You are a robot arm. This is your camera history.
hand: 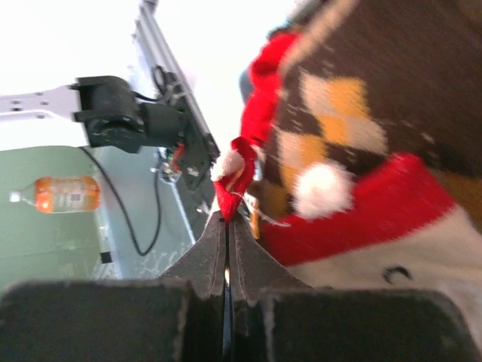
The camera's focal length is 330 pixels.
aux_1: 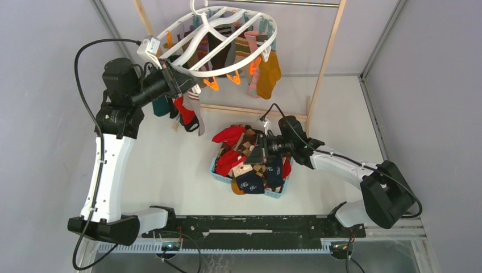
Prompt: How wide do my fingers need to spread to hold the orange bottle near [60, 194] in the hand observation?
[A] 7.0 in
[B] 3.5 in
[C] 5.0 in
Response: [B] 3.5 in

